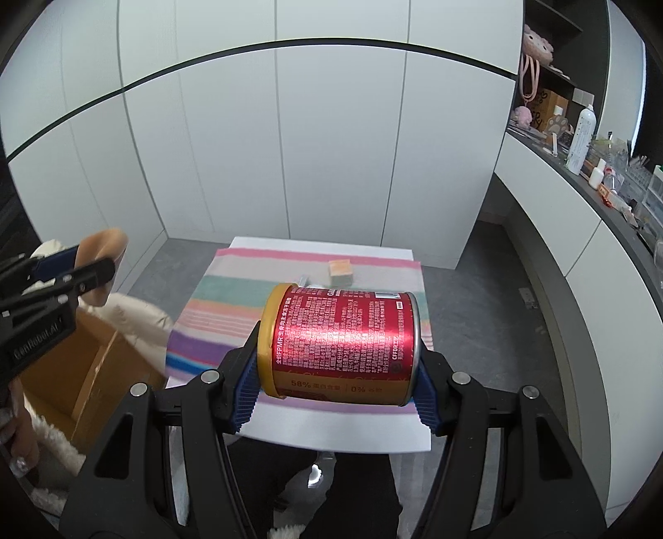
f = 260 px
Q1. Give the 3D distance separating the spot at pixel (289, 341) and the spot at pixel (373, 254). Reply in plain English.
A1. Going straight from the spot at pixel (289, 341) to the spot at pixel (373, 254) covers 641 mm.

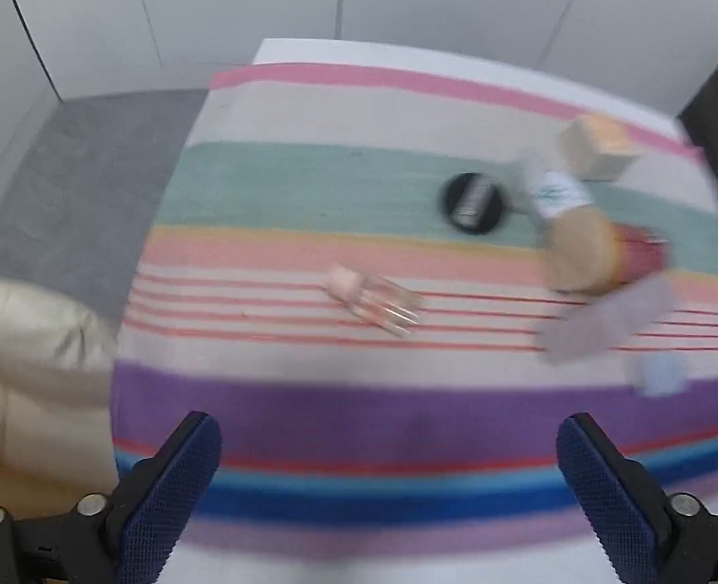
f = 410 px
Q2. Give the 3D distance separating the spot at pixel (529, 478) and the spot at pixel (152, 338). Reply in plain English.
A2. Going straight from the spot at pixel (529, 478) to the spot at pixel (152, 338) covers 266 mm.

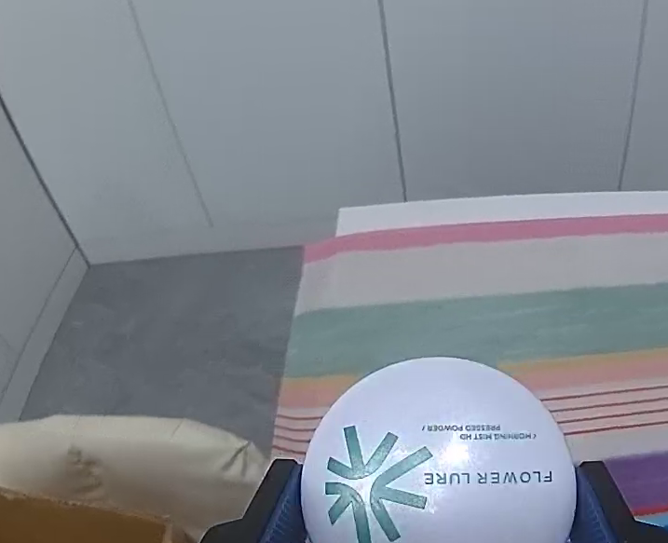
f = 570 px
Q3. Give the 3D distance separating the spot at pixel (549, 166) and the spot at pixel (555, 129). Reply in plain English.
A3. Going straight from the spot at pixel (549, 166) to the spot at pixel (555, 129) covers 90 mm.

